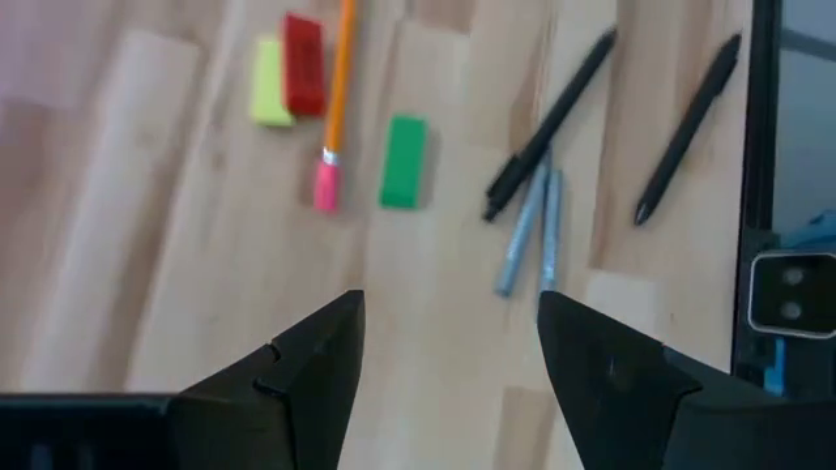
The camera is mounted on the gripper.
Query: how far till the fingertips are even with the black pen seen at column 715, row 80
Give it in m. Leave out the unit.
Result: 0.180
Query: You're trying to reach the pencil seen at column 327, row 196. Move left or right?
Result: left
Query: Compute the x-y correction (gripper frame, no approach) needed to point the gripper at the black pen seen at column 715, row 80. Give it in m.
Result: right: 0.171 and up: 0.059
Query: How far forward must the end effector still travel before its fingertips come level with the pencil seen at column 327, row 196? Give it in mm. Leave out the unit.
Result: 111
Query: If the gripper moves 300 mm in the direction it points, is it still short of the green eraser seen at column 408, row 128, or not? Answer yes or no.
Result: no
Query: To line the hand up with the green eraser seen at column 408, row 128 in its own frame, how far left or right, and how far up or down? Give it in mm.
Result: left: 17 and up: 34
